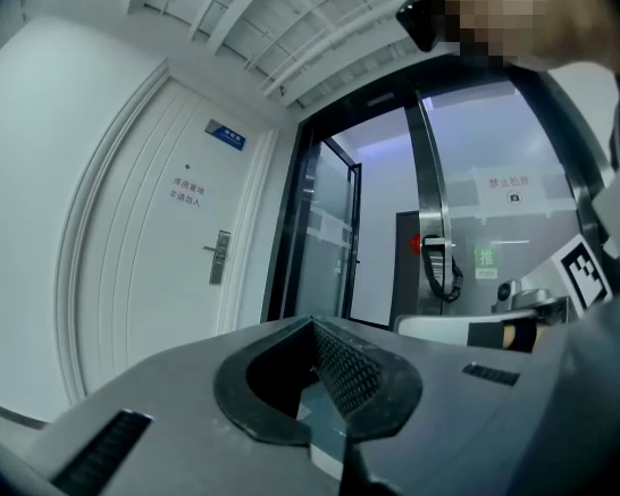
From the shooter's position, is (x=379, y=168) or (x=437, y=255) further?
(x=379, y=168)

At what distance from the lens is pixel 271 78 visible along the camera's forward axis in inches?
44.40

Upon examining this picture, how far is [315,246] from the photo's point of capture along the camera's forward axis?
1353 mm

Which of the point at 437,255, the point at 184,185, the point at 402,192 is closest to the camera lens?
the point at 437,255

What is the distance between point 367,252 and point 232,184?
325.3cm

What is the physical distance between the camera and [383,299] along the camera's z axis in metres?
3.364

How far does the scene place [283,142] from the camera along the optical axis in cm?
133.3

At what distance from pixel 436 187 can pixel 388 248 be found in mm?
3066

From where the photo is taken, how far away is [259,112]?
113.1 centimetres

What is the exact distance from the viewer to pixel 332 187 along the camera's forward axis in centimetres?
157.9

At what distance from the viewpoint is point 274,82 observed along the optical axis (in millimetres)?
1056

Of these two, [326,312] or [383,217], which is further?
[383,217]

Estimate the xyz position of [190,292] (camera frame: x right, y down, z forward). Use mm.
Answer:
(-682, 263, 852)

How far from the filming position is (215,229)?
38.16 inches

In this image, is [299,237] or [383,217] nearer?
[299,237]

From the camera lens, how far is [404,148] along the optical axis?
3.454 m

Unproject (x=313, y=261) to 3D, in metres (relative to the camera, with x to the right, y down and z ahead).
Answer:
(0.031, 0.108, 1.342)

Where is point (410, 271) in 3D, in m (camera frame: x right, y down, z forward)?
(2.033, 0.504, 3.198)

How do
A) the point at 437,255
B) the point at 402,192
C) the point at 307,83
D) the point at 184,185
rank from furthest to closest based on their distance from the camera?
1. the point at 402,192
2. the point at 307,83
3. the point at 184,185
4. the point at 437,255

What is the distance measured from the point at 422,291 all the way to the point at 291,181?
3.929ft

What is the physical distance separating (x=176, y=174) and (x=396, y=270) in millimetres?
3734

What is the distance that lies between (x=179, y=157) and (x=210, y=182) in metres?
0.242

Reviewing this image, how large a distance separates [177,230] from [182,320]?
0.509 meters
